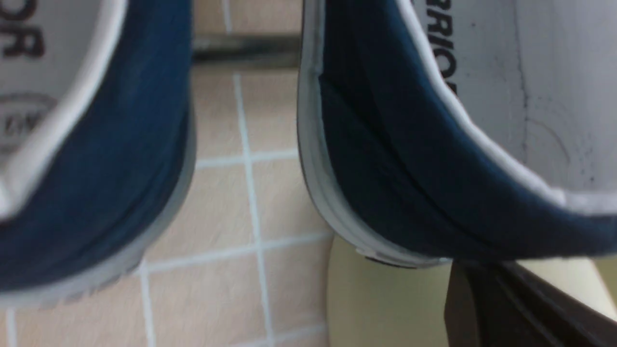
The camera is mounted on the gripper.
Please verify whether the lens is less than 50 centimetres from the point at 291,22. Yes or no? Yes.
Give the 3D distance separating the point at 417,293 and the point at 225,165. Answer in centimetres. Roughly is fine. 10 centimetres.
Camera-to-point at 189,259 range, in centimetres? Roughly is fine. 19 centimetres.
